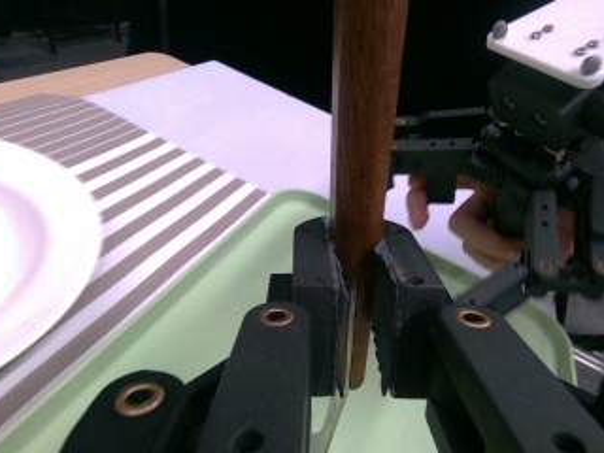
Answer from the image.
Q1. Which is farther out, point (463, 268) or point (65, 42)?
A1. point (65, 42)

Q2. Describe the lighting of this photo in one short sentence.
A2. The tabletop is brightly lit while the background is very dark.

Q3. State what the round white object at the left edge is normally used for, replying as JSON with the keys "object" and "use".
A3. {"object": "plate", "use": "holding and serving food"}

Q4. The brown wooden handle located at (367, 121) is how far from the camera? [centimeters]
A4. 7.6

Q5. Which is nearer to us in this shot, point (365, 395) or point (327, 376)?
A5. point (327, 376)

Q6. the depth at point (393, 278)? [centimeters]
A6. 8.0

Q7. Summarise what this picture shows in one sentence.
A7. A black gripper holds a brown wooden stick-like object upright over a light green tray, with a white plate on a striped mat to the left and a hand beside another black mechanical device on the right.

